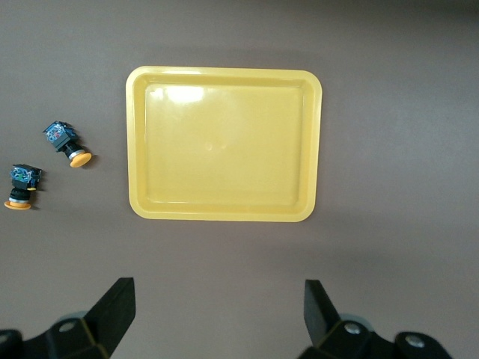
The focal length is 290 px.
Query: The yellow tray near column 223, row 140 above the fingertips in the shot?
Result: Yes.
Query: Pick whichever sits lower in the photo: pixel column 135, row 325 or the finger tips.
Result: Pixel column 135, row 325 is lower in the photo.
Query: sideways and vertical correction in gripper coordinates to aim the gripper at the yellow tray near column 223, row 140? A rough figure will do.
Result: You'd move 2 centimeters to the left and 9 centimeters up.
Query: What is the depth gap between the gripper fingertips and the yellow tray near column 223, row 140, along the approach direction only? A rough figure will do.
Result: About 38 centimeters, forward only.
